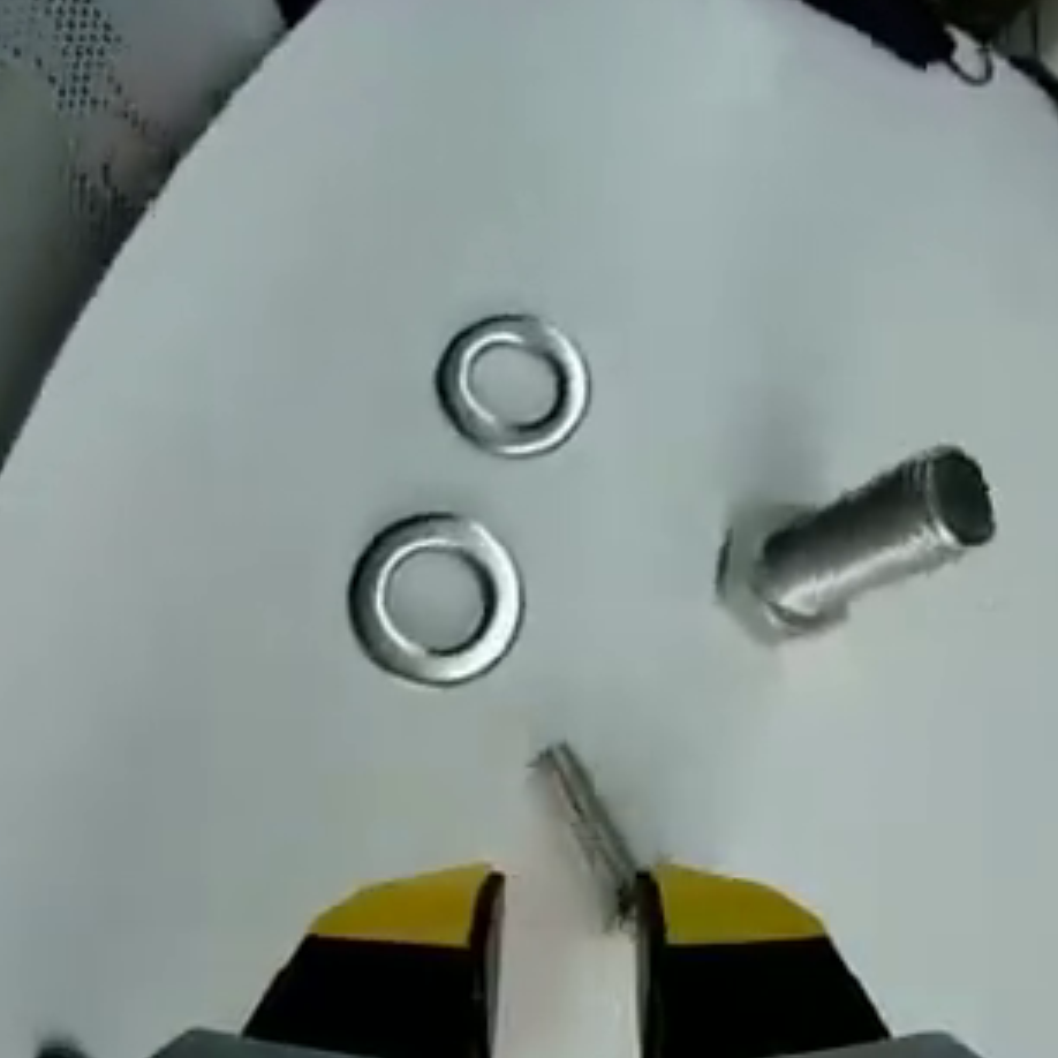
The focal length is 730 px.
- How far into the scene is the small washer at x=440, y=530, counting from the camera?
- Roughly 15.7 cm
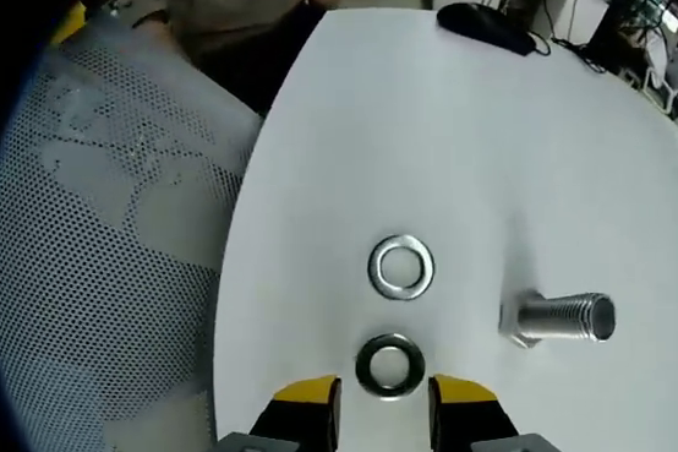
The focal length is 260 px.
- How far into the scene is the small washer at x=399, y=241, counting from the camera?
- Roughly 14.3 cm
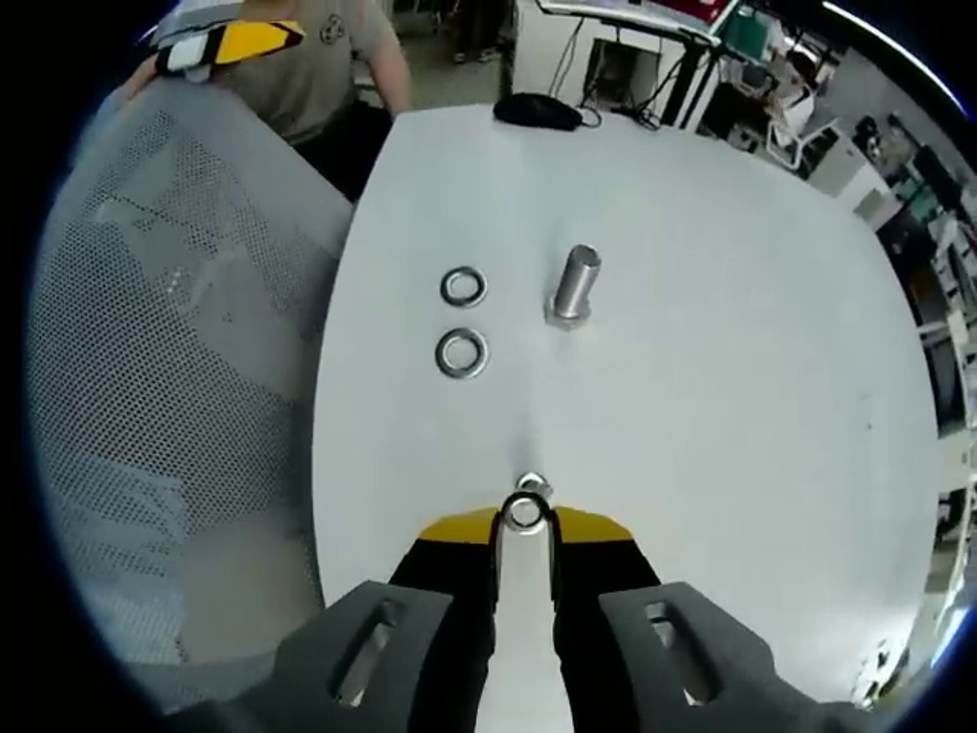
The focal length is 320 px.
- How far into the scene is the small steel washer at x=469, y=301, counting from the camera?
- Roughly 23.3 cm
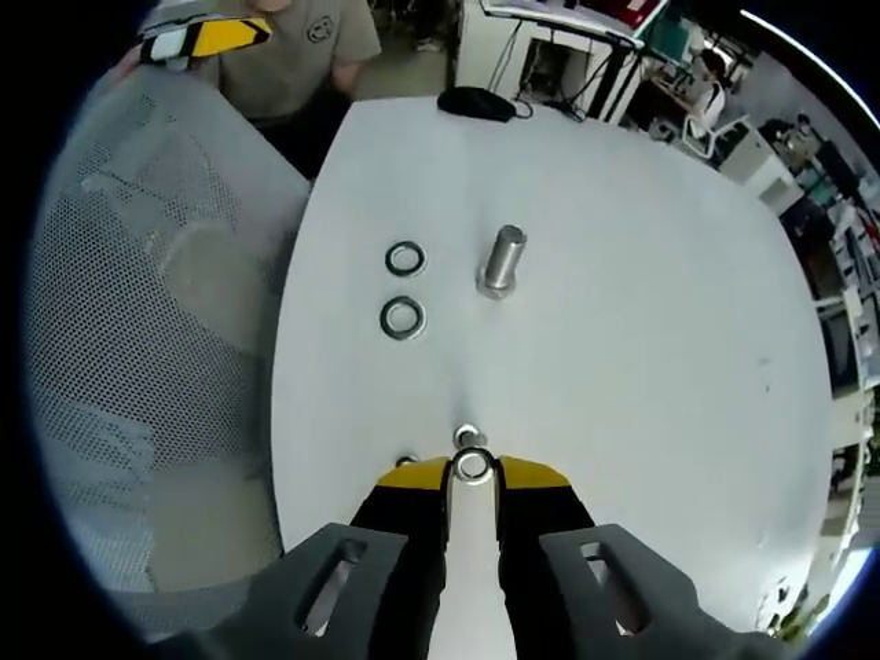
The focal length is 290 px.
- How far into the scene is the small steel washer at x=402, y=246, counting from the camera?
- Roughly 24.6 cm
